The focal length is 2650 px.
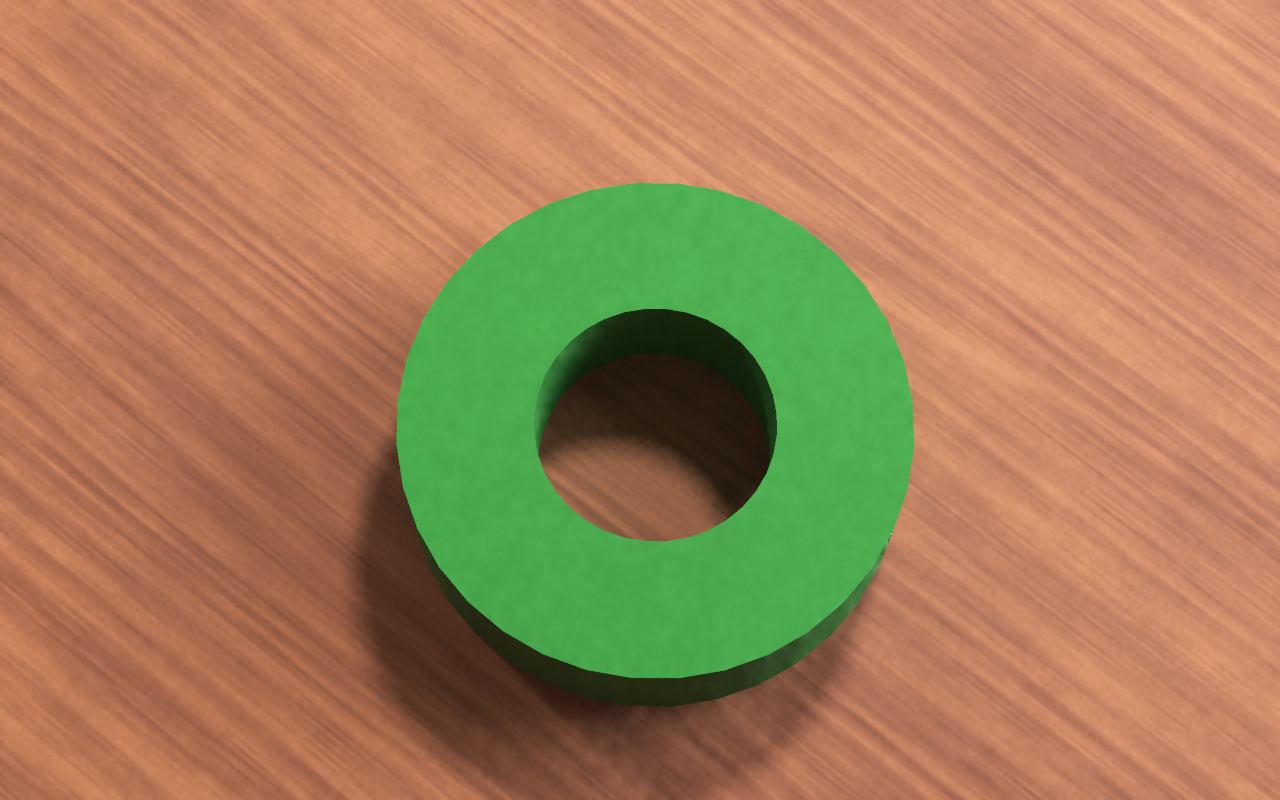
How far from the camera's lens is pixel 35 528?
1.192 feet

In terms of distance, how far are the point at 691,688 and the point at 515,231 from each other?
65 millimetres

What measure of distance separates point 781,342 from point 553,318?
0.100 ft

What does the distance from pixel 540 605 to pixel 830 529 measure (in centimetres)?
3.9

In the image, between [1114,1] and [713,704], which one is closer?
[713,704]

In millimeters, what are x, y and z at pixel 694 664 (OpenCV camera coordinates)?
(7, 34, 339)

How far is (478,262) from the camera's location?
1.165 feet

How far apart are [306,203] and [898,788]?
0.117 m

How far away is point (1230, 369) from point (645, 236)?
85mm

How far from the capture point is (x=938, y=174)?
380 mm

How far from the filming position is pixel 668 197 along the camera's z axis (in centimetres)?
35.8

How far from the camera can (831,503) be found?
34.6 cm

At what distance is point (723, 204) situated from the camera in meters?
0.358

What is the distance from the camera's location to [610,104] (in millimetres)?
383

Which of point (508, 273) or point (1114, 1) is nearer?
point (508, 273)

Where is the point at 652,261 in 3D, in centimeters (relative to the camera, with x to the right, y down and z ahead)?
(0.2, -1.9, 35.5)

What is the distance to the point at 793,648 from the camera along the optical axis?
1.135 feet

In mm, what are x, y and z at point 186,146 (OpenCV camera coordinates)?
(-65, -36, 380)

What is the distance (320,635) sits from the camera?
359 millimetres

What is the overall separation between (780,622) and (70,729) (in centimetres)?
9.7
